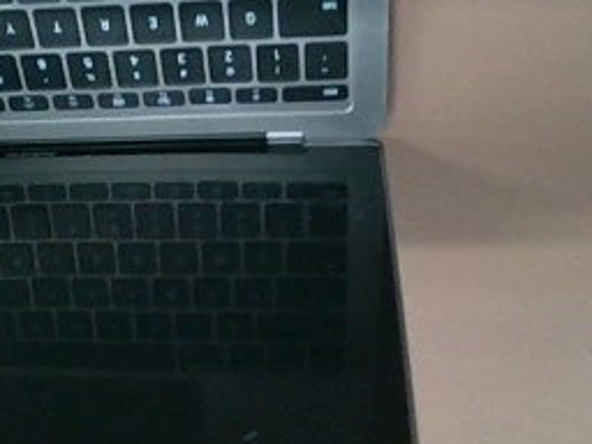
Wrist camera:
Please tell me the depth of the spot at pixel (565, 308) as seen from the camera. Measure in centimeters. 43.0 centimeters.
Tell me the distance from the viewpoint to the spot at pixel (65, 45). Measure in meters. 0.352 meters.
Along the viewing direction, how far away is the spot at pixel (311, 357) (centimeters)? 25.6 centimeters.
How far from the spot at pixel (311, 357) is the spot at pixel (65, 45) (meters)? 0.172 meters.
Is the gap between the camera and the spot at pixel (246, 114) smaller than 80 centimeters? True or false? True.
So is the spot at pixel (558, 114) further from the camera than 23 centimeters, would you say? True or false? True.
